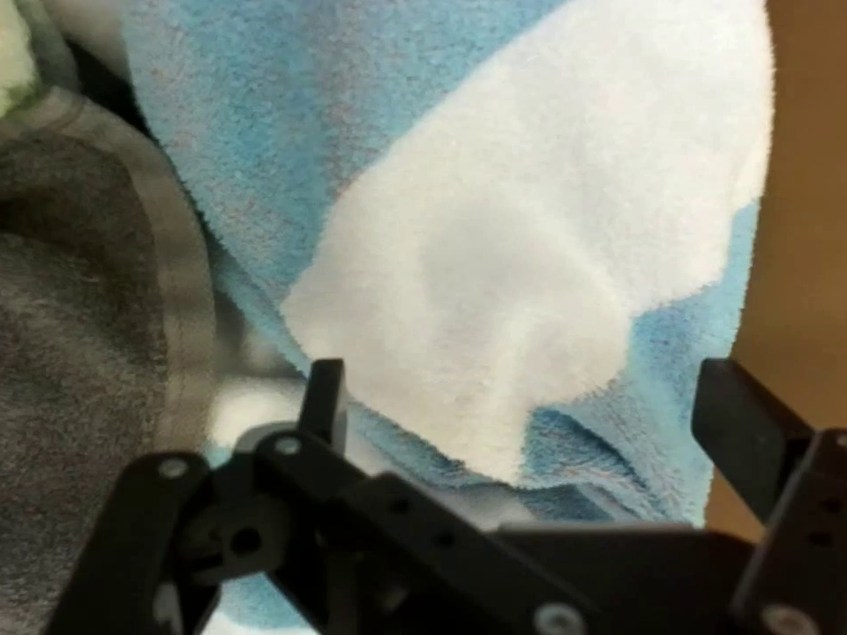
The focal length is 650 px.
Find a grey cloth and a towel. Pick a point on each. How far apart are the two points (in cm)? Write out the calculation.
Grey cloth: pixel (24, 329), depth: about 20.1 cm
Towel: pixel (471, 166), depth: about 19.0 cm
Difference across the image: about 14.6 cm
Depth difference = 20.1 - 19.0 = 1.1 cm
Total distance = sqrt(difference across the image^2 + depth difference^2) = sqrt(14.6^2 + 1.1^2) = 14.6 cm
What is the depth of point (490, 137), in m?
0.190
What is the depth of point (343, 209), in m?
0.186
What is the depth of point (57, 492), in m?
0.218
